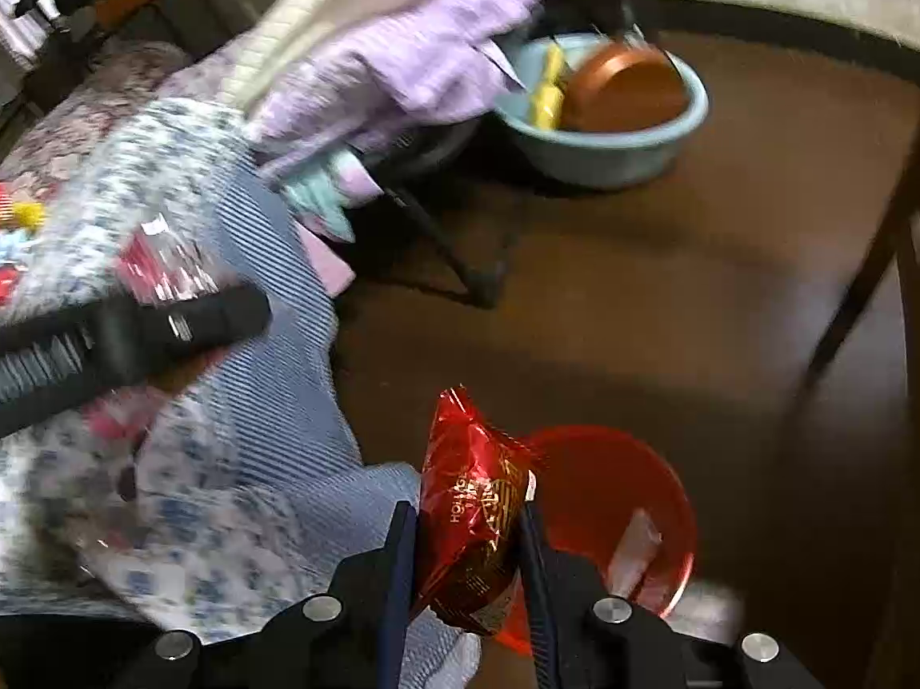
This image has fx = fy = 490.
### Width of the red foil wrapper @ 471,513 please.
Best guess: 2.5 cm.

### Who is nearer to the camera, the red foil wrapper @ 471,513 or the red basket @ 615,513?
the red foil wrapper

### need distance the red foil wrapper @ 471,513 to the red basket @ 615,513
Straight line: 43.7 cm.

